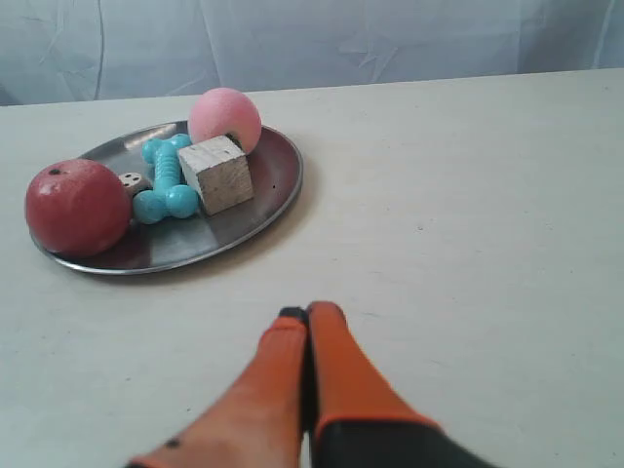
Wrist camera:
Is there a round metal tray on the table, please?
Yes, there is a round metal tray on the table.
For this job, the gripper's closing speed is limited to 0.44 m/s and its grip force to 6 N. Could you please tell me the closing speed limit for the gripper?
The gripper's closing speed limit is 0.44 m/s.
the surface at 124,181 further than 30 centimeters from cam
Yes.
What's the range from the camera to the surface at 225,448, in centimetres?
6.1 centimeters.
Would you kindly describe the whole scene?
A round, dark metal tray sits on a pale tabletop and holds several objects, including a red apple-like item, a light blue bone shape, a pale block and a pink round item. The rest of the table is mostly clear, with a bluish-grey sheet behind it. Orange and black gripper fingers reach in from the bottom of the view.
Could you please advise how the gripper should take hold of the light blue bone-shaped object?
Grip gently across its narrow middle.
